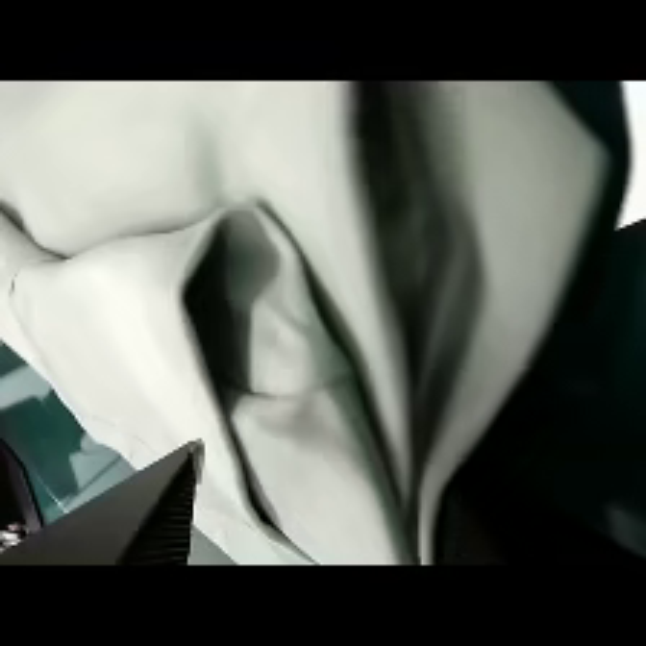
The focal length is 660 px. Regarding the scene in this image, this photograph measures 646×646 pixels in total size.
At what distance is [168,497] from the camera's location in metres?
0.139

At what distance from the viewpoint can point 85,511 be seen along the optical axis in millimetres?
123

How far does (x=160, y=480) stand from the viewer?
141 mm

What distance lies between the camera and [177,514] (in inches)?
5.78

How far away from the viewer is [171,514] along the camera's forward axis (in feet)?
0.466

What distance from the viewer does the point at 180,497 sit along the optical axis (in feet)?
0.485

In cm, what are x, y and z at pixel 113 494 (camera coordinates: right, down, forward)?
(-3.3, 2.7, 13.2)

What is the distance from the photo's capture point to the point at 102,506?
0.414ft

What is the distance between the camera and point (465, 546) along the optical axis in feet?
0.453

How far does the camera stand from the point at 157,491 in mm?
135
